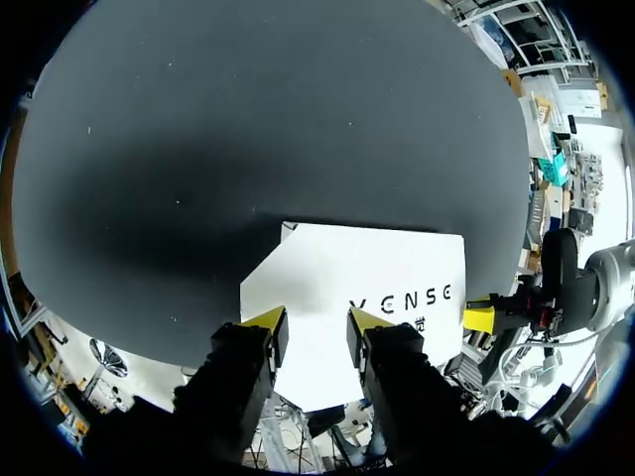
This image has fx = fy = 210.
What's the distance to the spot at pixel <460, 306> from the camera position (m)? 0.193 metres
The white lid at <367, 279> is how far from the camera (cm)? 15.9 centimetres
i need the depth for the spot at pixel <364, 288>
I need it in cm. 15.8 centimetres
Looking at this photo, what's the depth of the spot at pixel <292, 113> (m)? 0.162 metres
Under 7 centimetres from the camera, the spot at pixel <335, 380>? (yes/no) No
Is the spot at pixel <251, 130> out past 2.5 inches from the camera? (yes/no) Yes
